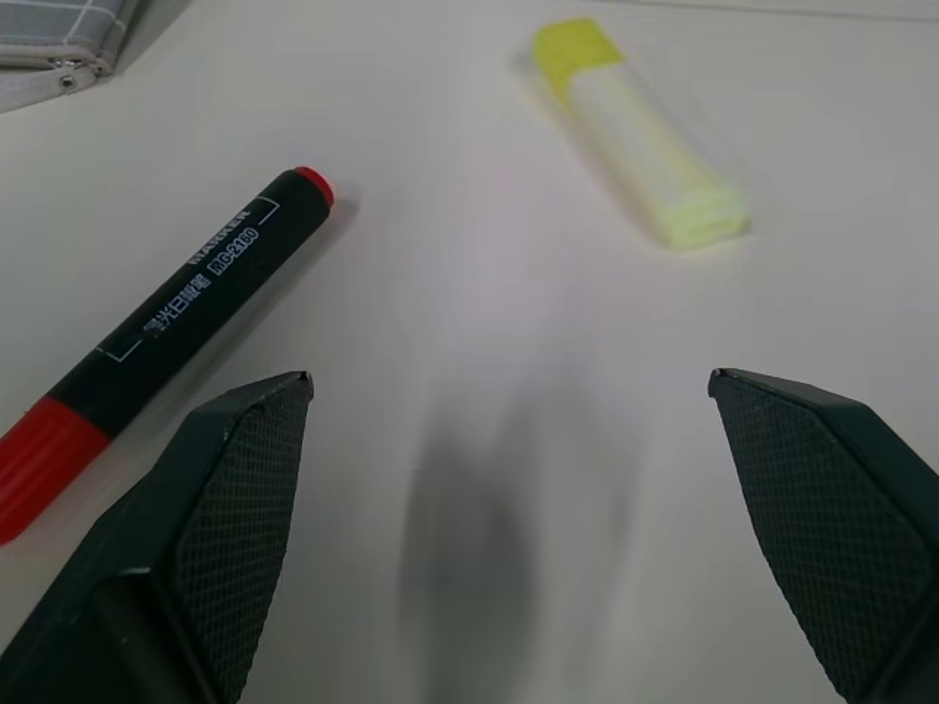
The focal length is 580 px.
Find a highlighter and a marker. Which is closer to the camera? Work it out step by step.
Highlighter: pixel (638, 131), depth ≈ 19.1 cm
Marker: pixel (162, 338), depth ≈ 15.0 cm
Comparison: 15.0 < 19.1
Closer: marker
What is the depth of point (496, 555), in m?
0.12
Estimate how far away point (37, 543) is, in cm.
13.4
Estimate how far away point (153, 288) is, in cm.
18.0
